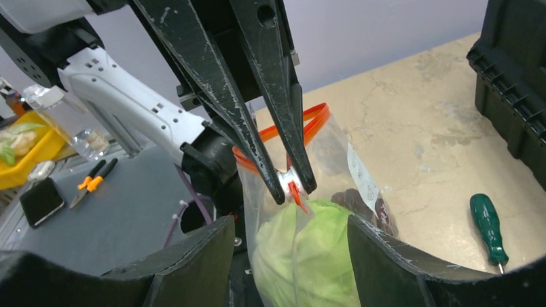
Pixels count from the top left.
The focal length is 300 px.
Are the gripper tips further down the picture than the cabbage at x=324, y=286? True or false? False
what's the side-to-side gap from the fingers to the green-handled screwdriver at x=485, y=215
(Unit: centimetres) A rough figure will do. Right by 23 centimetres
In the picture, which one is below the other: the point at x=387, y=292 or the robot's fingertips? The point at x=387, y=292
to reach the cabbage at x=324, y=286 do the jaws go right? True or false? True
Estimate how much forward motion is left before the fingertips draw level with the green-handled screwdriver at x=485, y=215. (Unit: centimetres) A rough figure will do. 12 centimetres
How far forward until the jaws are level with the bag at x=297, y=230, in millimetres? 34 millimetres
